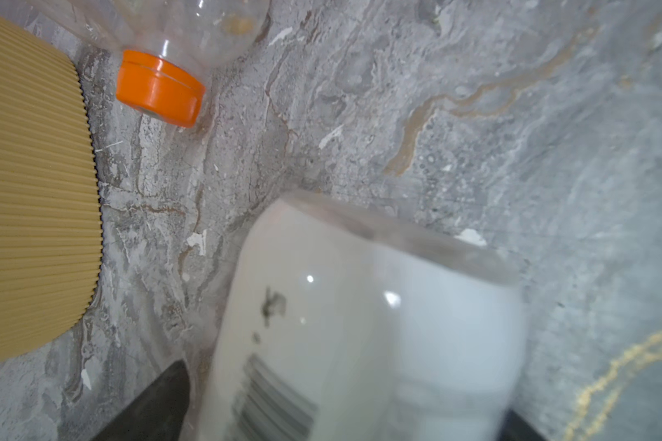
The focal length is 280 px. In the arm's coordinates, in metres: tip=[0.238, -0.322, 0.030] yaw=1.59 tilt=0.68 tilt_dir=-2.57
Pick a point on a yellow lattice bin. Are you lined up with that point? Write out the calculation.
Yellow lattice bin: at (12, 187)
Where the gripper would land, going straight down: (332, 350)
Gap right in the picture ~ -0.147 m
Gap up in the picture ~ 0.066 m
Picture right, in the arm's axes = (cos(yaw), sin(yaw)) = (cos(1.59), sin(1.59)) = (-0.019, 1.000)
Picture up, in the arm's axes = (-sin(yaw), cos(yaw)) = (-1.000, -0.019)
Move = gap right * picture right + gap up * picture up = -0.147 * (-0.019, 1.000) + 0.066 * (-1.000, -0.019) = (-0.063, -0.148) m
Target = tip + move = (0.238, -0.322) + (-0.063, -0.148) = (0.175, -0.470) m
Length of the move = sqrt((-0.063)**2 + (-0.148)**2) = 0.161 m
Lined up (within 0.02 m)? 0.161 >= 0.02, so no
